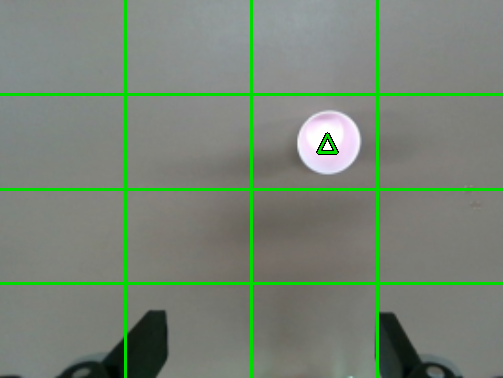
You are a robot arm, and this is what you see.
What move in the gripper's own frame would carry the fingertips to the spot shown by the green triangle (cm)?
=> right by 5.6; up by 9.3; forward by 35.5
